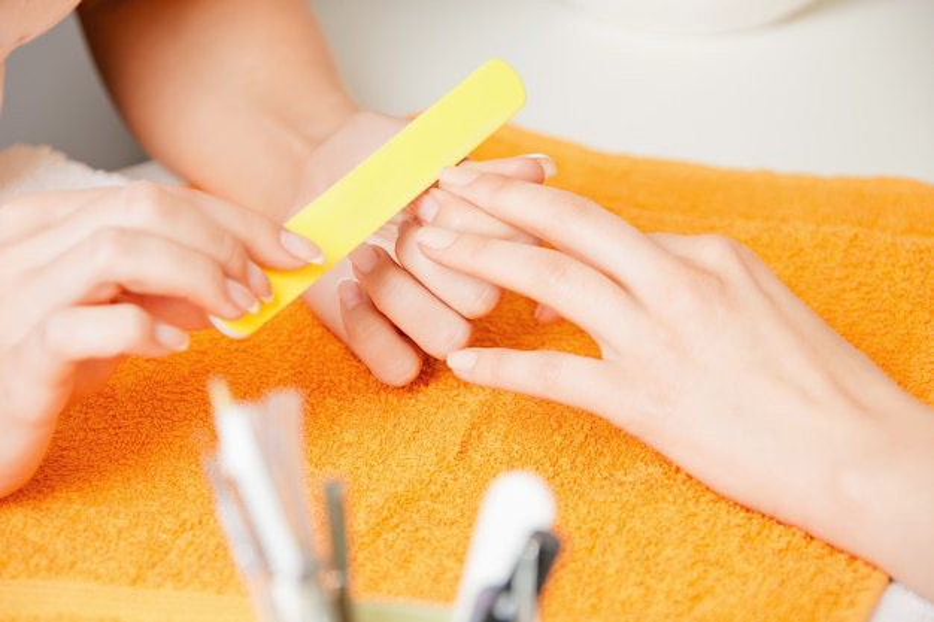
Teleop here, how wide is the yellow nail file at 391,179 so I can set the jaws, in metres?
0.024 m, roughly.

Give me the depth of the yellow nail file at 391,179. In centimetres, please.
Roughly 68.0 cm from the viewpoint.

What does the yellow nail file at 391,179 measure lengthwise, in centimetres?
Approximately 16.0 cm.

